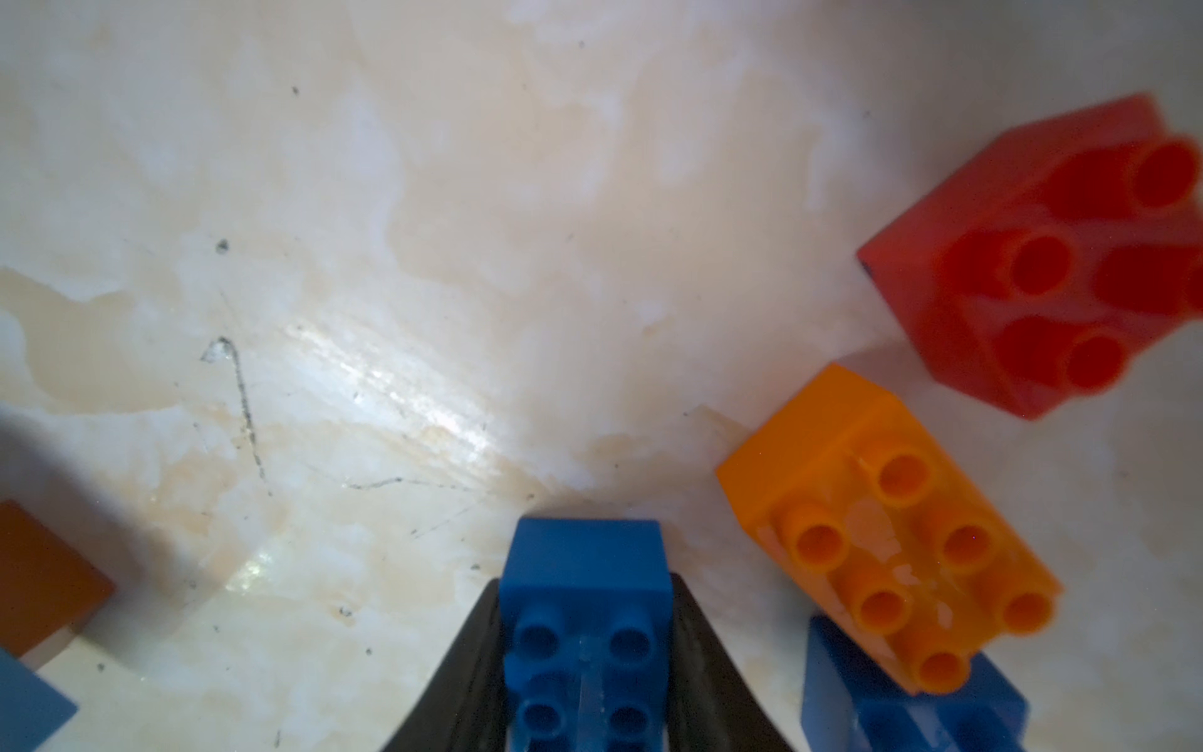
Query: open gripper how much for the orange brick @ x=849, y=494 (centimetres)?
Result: About 3.1 cm.
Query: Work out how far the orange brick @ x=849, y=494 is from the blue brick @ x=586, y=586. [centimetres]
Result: About 4.8 cm.
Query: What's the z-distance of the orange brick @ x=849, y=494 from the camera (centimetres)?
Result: About 7.0 cm.
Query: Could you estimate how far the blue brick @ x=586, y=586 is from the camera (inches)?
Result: About 3.0 in.
